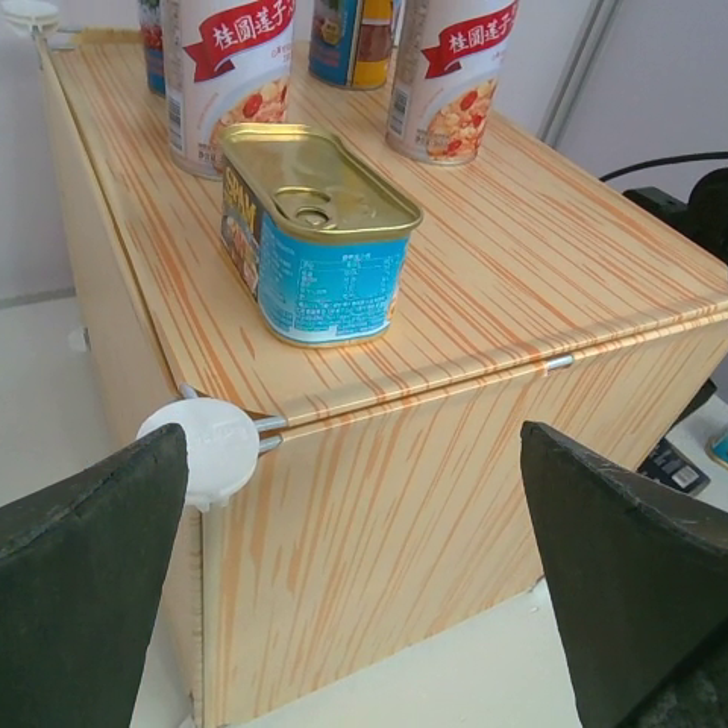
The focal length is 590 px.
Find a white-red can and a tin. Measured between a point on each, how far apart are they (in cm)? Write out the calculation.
White-red can: pixel (226, 49), depth ≈ 27.7 cm
Tin: pixel (317, 228), depth ≈ 19.2 cm
Difference in the image plane ≈ 11.6 cm
Depth difference = 27.7 - 19.2 = 8.5 cm
Total distance = sqrt(difference in the image plane^2 + depth difference^2) = sqrt(11.6^2 + 8.5^2) = 14.4 cm
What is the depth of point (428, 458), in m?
0.250
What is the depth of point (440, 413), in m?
0.227
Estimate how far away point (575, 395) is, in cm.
27.8
